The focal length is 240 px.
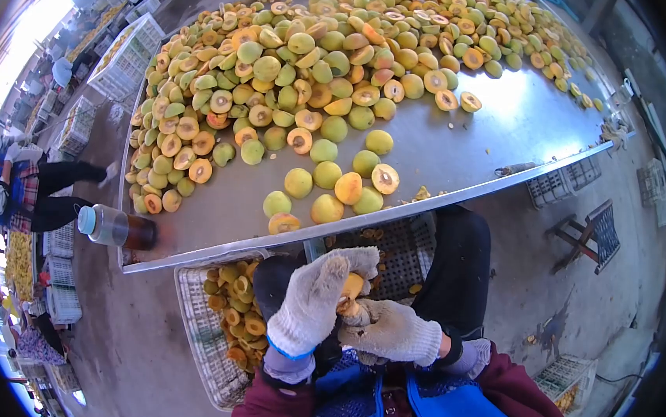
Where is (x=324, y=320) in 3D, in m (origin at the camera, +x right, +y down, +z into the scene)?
(-0.008, 0.111, 0.219)

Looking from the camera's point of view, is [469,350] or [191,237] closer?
[469,350]

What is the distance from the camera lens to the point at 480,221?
423 millimetres

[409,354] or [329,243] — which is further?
[329,243]

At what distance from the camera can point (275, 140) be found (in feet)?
1.79

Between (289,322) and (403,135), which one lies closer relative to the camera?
(289,322)

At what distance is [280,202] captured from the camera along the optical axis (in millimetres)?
498

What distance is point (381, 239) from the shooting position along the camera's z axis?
0.86m

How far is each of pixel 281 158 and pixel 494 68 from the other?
715mm

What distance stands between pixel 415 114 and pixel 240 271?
2.288ft

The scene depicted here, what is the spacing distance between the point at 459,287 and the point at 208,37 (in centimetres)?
113.2

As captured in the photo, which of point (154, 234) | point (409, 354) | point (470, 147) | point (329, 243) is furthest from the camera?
point (329, 243)

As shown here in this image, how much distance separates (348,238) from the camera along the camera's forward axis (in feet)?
2.98

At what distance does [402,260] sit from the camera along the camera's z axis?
845 mm

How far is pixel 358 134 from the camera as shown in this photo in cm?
54.7

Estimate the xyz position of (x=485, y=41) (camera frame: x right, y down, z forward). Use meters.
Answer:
(0.492, -0.520, 0.506)

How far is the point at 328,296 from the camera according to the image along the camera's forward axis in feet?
0.71

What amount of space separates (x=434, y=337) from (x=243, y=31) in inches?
28.63

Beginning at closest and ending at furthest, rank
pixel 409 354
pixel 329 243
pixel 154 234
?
pixel 409 354
pixel 154 234
pixel 329 243

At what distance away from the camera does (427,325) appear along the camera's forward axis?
0.25 m

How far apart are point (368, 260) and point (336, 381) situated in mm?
252

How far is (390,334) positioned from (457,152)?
1.462 ft

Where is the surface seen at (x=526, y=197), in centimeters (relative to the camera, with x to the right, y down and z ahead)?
(91.0, -4.1, 85.5)
